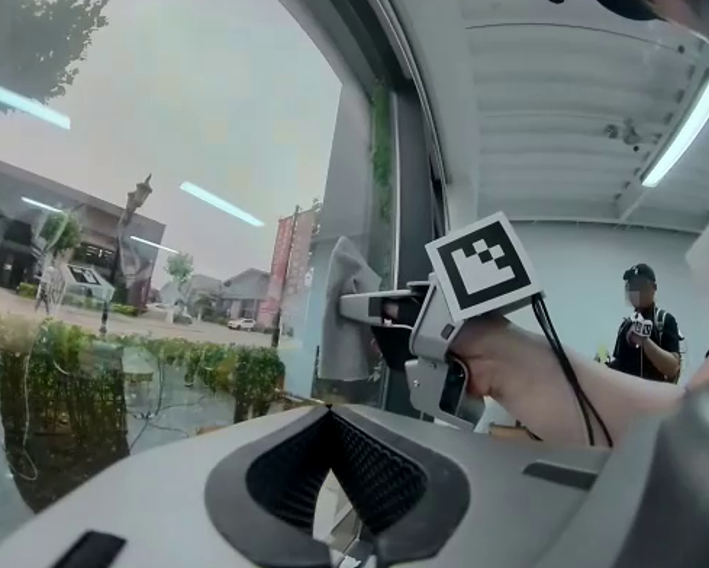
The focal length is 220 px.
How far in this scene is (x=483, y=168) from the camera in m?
1.88

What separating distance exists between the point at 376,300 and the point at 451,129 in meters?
1.66

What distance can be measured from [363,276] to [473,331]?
147 mm

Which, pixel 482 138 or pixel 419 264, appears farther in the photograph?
pixel 482 138

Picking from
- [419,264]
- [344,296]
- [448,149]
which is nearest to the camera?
[344,296]

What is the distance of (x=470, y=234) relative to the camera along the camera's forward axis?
15.7cm

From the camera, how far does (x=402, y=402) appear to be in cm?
64.2

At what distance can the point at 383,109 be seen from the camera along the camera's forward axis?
0.97 metres

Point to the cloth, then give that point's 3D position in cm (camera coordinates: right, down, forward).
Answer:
(341, 306), at (-1.4, 2.5, 24.2)

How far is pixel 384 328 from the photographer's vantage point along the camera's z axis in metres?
0.21

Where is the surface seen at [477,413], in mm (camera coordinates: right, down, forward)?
(117, 116, 172)

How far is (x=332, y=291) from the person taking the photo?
247 millimetres

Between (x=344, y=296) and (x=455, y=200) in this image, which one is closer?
(x=344, y=296)

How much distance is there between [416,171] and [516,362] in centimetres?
87.3

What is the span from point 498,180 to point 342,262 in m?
2.49

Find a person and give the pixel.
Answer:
[667, 332]

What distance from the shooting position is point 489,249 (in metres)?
0.15

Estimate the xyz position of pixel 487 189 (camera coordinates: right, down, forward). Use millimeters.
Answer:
(1435, -1018, 2124)

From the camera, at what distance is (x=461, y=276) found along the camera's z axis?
0.15 meters
